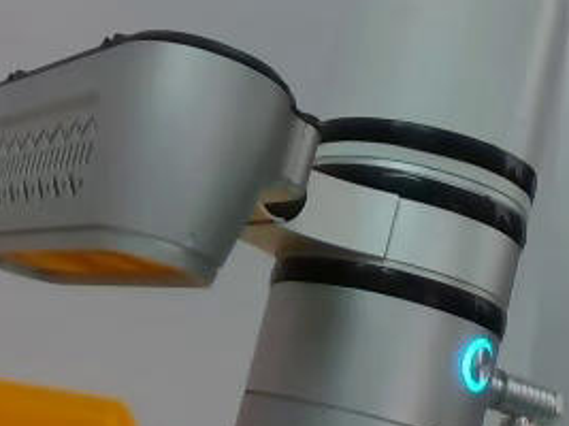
Question: Can you tell how far the spot at (x=252, y=39) is from the camera? (Unit: m) Leave out the unit.
Answer: 0.868

Question: Not the pixel distance, the real one: how far is the spot at (x=295, y=67) from the spot at (x=43, y=320)? (Unit: m) Leave out the unit.
Answer: 0.249

Question: I want to know how far the spot at (x=295, y=67) is from the camera. (Unit: m) Leave out the unit.
Answer: 0.862

